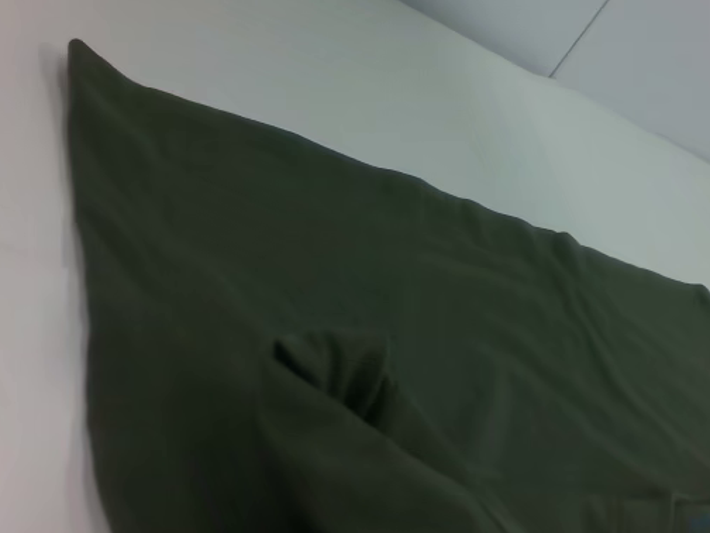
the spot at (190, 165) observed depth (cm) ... 42
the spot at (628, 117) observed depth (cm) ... 101
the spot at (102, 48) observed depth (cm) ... 46
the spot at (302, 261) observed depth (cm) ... 41
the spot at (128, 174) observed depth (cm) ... 38
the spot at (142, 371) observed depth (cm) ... 30
